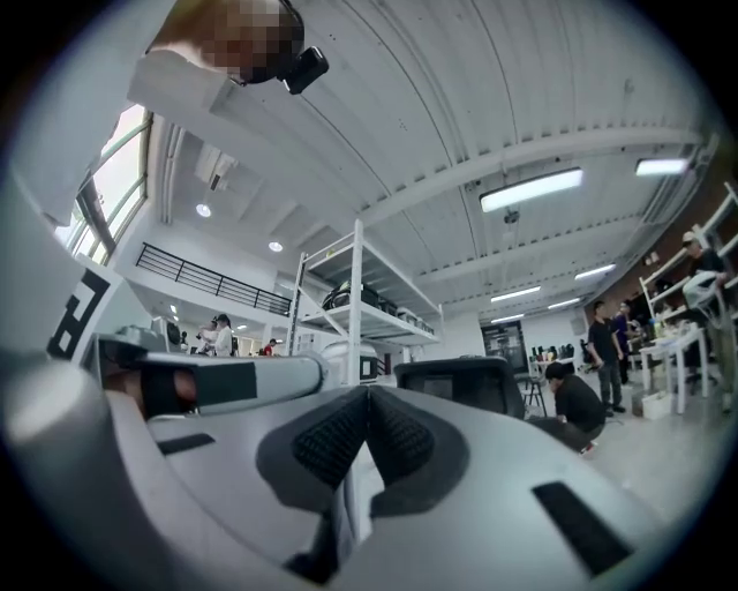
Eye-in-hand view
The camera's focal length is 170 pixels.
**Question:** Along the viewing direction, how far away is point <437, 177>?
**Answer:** about 1.498 m

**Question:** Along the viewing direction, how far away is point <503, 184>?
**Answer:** about 1.491 m

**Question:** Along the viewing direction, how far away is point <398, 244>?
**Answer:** about 2.611 m

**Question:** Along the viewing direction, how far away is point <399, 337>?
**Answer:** about 1.748 m

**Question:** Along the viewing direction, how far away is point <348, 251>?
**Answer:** about 1.110 m

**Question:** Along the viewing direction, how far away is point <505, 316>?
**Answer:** about 4.368 m

